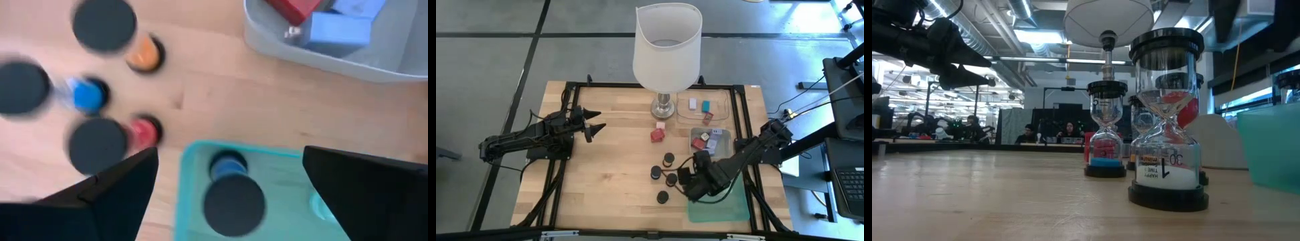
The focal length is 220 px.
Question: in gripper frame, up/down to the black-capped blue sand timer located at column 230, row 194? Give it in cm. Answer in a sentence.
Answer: Looking through the wrist camera, the vertical separation between the gripper's forward line and the black-capped blue sand timer located at column 230, row 194 is 4.8 cm down.

